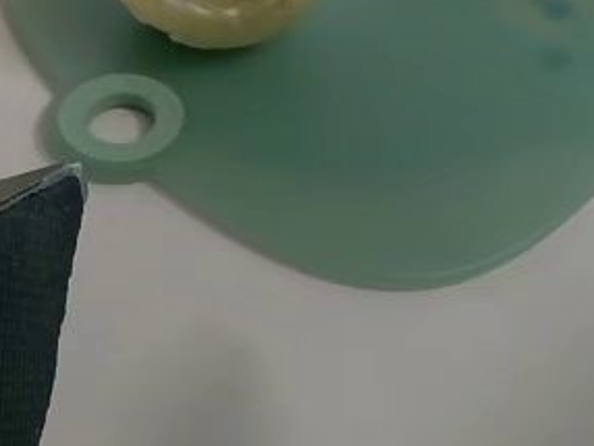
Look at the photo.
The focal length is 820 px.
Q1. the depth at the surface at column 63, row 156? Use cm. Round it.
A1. It's about 22 centimeters away.

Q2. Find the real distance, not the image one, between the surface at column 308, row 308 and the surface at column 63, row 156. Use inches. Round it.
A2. roughly 3 inches

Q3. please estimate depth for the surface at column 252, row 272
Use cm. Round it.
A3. The camera is 20 centimeters from the surface at column 252, row 272.

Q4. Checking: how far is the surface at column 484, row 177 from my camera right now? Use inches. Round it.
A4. About 9 inches.

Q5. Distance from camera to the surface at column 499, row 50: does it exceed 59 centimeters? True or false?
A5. False.

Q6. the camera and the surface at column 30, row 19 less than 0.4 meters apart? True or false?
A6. True.

